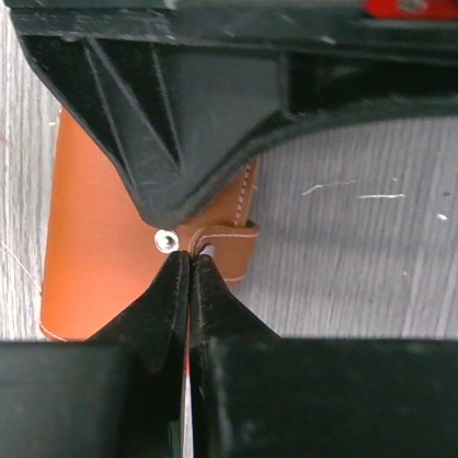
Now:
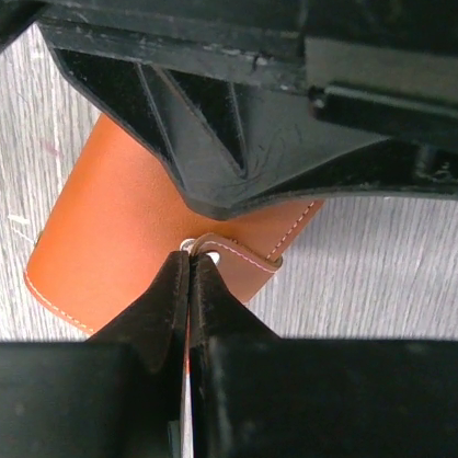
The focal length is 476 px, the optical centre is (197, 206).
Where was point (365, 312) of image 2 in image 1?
[290, 311]
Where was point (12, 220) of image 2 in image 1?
out of view
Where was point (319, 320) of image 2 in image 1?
hidden
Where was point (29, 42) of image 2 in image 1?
out of view
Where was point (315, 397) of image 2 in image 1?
on the gripper
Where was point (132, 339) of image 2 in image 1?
on the gripper
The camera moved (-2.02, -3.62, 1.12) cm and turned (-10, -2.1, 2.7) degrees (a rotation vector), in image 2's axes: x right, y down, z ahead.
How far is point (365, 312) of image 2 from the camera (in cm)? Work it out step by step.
Match in image 1: (290, 311)
Lens distortion: small
Corrected for the turn = (290, 311) rotated by (10, 2.1, -2.7) degrees = (309, 222)
Shift in y = 222 - 312 = -90 px
Pixels from centre = 222 - 206 = 16 px
Depth = (focal length * move down - pixels from centre * move ahead) / shift = (476 * (-3.62) - 16 * 1.12) / (-90) = (-1723.12 - 17.92) / (-90) = -1741.04 / (-90) = 19.3 cm
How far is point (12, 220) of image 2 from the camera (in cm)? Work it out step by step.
Match in image 1: out of view, so can't triangulate
Depth by eye ~ 19.2 cm
